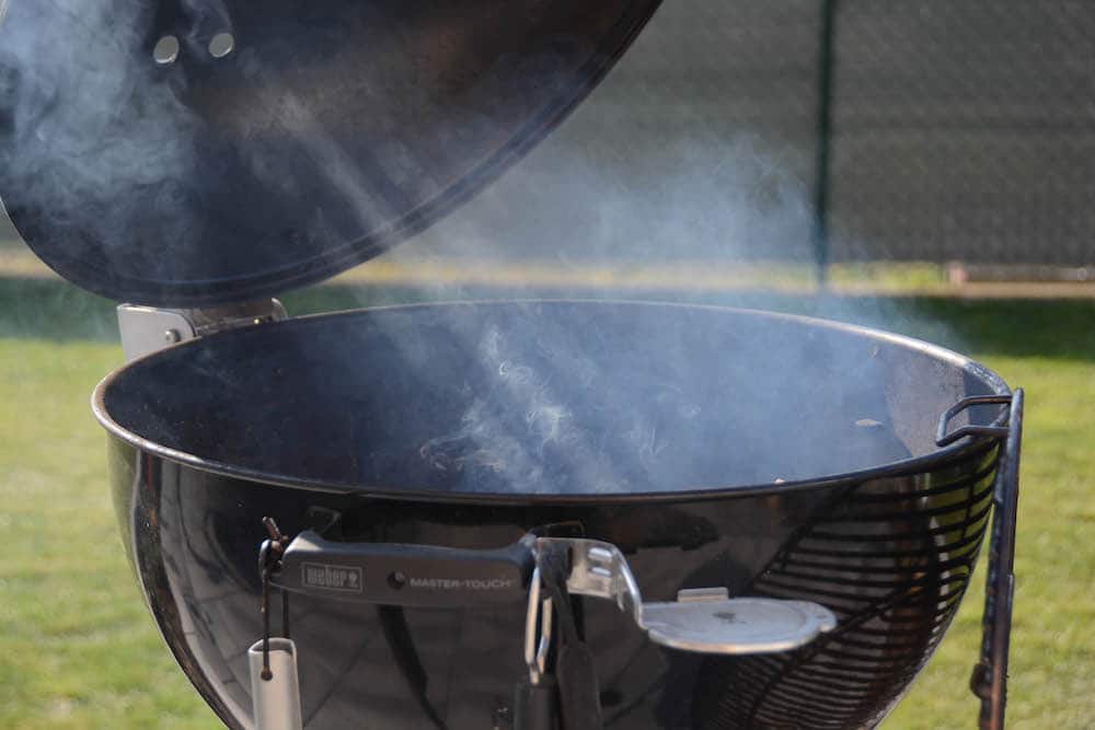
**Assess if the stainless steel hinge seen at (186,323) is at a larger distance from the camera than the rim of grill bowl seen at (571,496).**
yes

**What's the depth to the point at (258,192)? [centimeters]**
~159.4cm

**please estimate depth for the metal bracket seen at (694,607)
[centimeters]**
~111.4cm

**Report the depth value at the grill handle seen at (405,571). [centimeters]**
~110.7cm

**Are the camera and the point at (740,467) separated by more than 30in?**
yes

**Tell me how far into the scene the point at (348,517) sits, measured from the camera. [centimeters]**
~115.4cm

